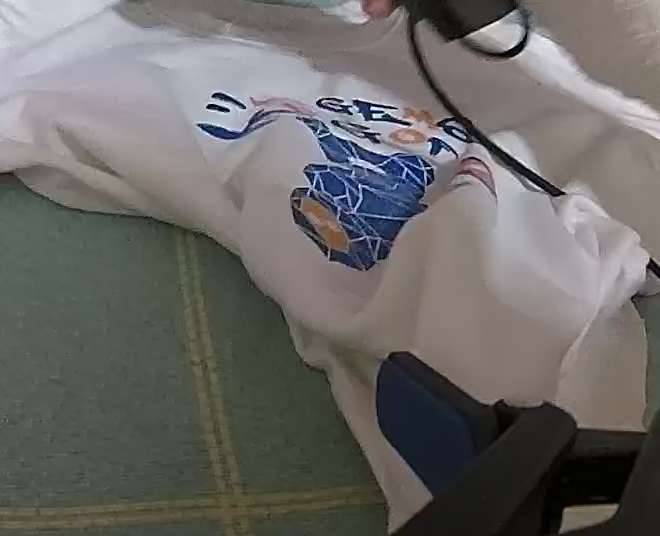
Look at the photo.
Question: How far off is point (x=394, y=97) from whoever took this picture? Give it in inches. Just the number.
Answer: 15.3

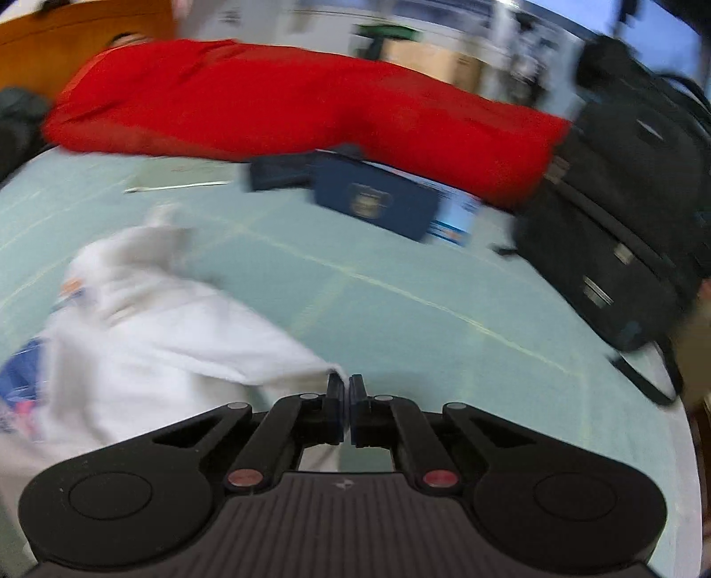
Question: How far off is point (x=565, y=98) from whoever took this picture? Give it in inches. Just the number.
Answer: 42.2

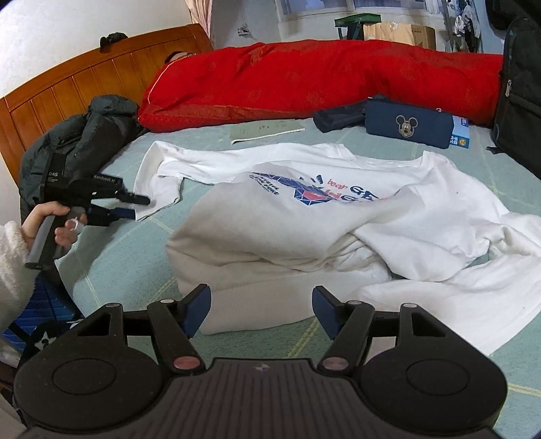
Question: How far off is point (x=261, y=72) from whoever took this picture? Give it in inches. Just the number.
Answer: 27.9

